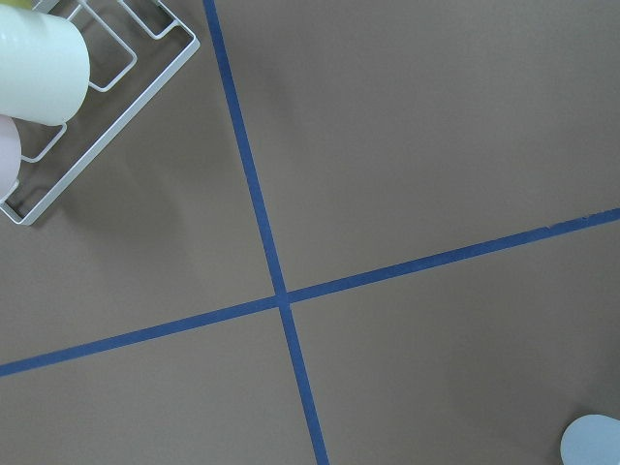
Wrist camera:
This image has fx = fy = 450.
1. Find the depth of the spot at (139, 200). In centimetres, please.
39.9 cm
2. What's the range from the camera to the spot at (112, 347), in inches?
15.5 in
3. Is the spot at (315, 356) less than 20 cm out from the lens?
no
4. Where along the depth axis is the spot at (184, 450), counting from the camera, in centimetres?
38.7 cm
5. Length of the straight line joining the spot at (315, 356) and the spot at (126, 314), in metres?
0.169 m
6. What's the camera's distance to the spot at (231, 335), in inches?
15.4 in
